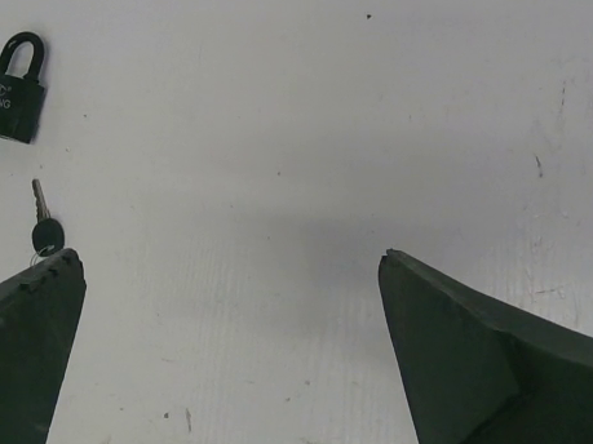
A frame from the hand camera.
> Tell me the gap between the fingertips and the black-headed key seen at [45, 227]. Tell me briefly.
About 0.274 m.
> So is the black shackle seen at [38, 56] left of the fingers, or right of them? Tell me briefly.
Left, that's it.
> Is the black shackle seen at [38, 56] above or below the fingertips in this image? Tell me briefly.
In the image, the black shackle seen at [38, 56] is above the fingertips.
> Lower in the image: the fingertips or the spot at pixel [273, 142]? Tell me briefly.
In the image, the fingertips appear lower than the spot at pixel [273, 142].
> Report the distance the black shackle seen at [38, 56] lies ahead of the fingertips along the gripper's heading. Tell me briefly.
Around 0.260 m to go.
